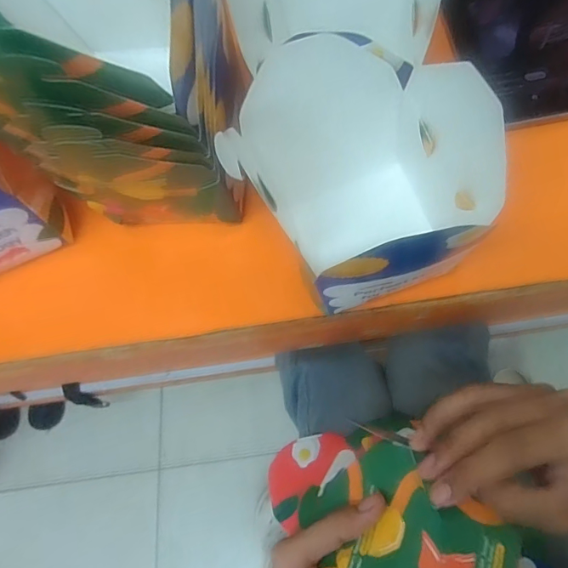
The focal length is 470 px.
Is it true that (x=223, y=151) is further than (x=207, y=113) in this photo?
Yes

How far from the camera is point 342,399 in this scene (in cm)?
51.3

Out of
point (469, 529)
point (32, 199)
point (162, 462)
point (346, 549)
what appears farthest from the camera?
point (162, 462)

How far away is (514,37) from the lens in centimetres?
34.5

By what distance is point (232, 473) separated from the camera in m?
1.081

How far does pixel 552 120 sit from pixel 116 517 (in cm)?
115.0

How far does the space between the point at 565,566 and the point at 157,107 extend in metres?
0.488

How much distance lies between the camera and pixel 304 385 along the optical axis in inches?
22.59

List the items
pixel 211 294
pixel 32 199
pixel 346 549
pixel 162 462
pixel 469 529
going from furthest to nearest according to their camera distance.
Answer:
pixel 162 462 → pixel 211 294 → pixel 32 199 → pixel 346 549 → pixel 469 529

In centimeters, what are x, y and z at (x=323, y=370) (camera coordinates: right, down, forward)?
(5.0, 10.1, 55.1)

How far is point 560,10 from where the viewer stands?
1.129ft

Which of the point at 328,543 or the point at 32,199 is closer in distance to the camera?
the point at 328,543

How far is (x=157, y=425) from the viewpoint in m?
1.148

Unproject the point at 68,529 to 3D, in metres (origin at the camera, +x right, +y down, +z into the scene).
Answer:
(-0.454, 0.532, 1.112)

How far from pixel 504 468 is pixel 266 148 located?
0.213 m

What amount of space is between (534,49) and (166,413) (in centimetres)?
104.7

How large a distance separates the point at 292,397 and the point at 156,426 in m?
0.651

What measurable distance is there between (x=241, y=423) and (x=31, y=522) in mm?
496

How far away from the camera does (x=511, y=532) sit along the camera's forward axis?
0.228m

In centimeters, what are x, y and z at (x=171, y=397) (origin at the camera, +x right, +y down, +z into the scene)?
(-25.1, 26.4, 115.6)

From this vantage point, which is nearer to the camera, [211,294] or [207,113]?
[207,113]

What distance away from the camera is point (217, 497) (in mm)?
1075

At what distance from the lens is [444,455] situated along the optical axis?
9.27 inches
